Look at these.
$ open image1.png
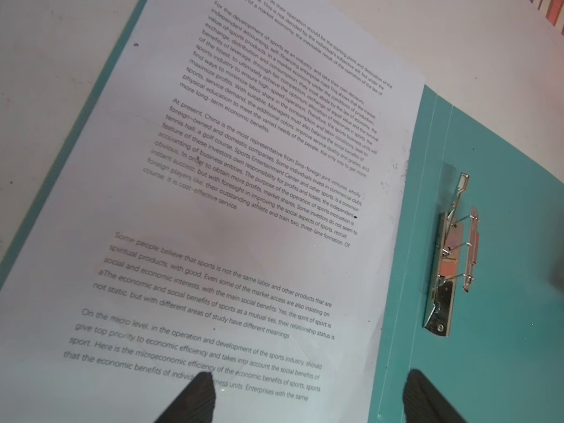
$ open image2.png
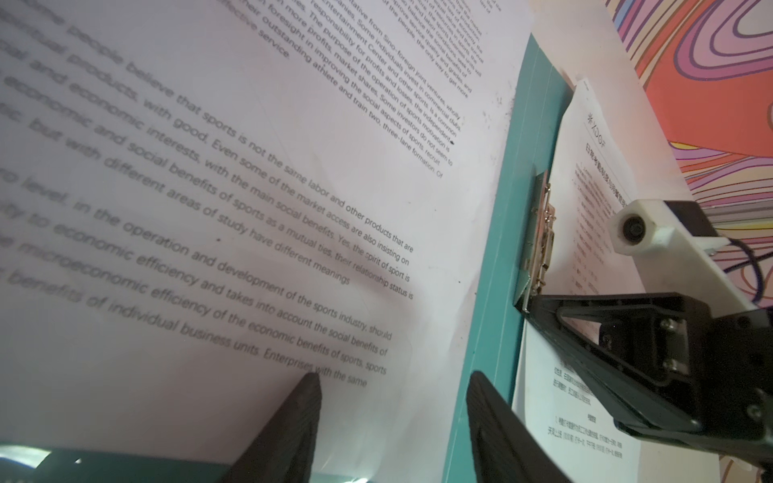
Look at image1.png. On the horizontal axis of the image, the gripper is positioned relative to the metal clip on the left.
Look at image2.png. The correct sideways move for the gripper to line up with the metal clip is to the right.
